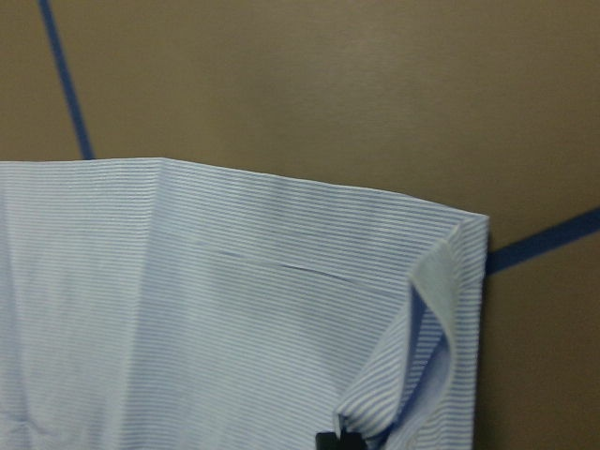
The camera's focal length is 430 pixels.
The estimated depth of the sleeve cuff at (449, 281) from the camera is 20 centimetres.
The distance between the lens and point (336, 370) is 23 centimetres.
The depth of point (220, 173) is 27 centimetres.
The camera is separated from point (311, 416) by 23 centimetres.
